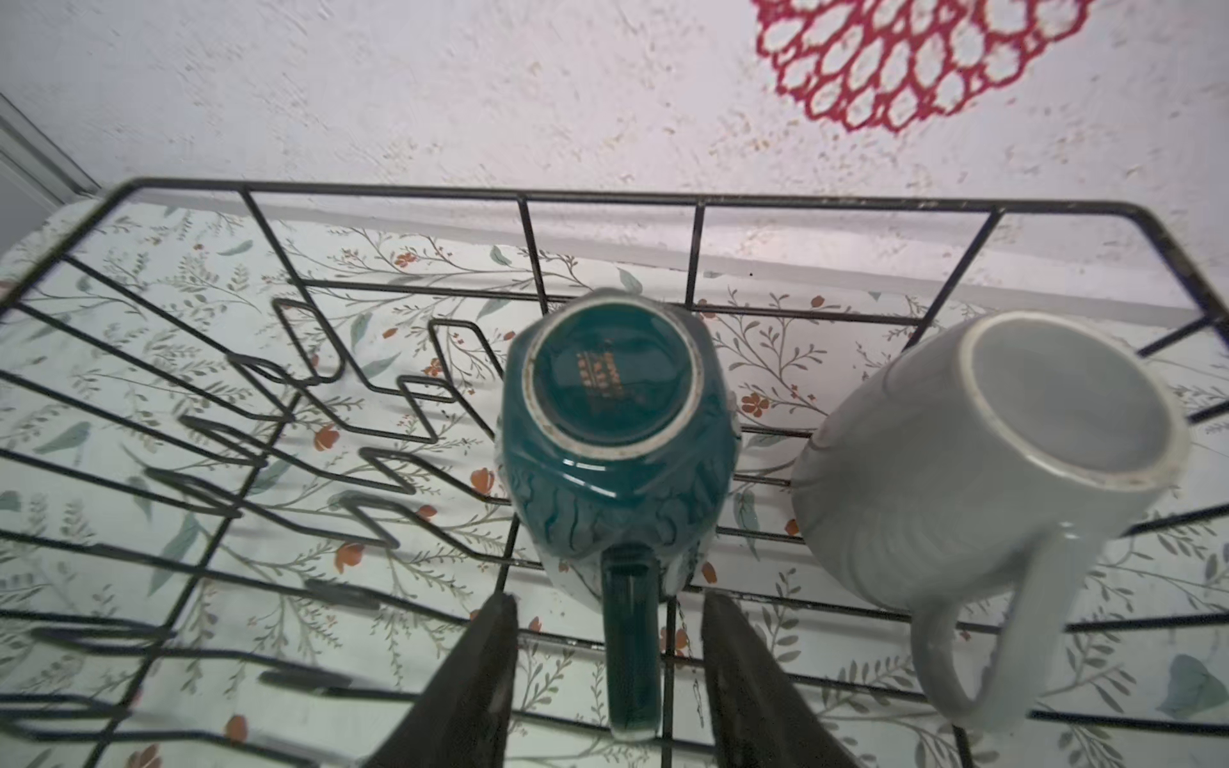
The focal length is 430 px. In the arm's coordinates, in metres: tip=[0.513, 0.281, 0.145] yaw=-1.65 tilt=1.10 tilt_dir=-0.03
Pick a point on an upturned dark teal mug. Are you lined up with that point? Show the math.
Upturned dark teal mug: pixel (611, 465)
Where the gripper would land if lowered vertically: (614, 627)
Offset right in the picture: about 0.001 m
Offset up in the picture: about 0.028 m
Picture right, in the arm's axes = (cos(yaw), sin(yaw)) = (cos(-1.65), sin(-1.65)) = (-0.079, -0.997)
Picture up, in the arm's axes = (-sin(yaw), cos(yaw)) = (0.997, -0.079)
Move = offset right * picture right + offset up * picture up = 0.001 * (-0.079, -0.997) + 0.028 * (0.997, -0.079) = (0.028, -0.003) m
New position = tip + move = (0.513, 0.281) + (0.028, -0.003) = (0.541, 0.278) m
Distance to move = sqrt(0.028^2 + (-0.003)^2) = 0.028 m
Lined up (within 0.02 m)? 0.028 >= 0.02, so no
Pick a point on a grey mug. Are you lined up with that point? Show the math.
Grey mug: pixel (965, 477)
Where the gripper would land if lowered vertically: (614, 627)
Offset right in the picture: about 0.097 m
Offset up in the picture: about 0.035 m
Picture right, in the arm's axes = (cos(yaw), sin(yaw)) = (cos(-1.65), sin(-1.65)) = (-0.079, -0.997)
Picture up, in the arm's axes = (-sin(yaw), cos(yaw)) = (0.997, -0.079)
Move = offset right * picture right + offset up * picture up = 0.097 * (-0.079, -0.997) + 0.035 * (0.997, -0.079) = (0.027, -0.099) m
New position = tip + move = (0.513, 0.281) + (0.027, -0.099) = (0.540, 0.182) m
Distance to move = sqrt(0.027^2 + (-0.099)^2) = 0.103 m
Lined up (within 0.02 m)? 0.103 >= 0.02, so no
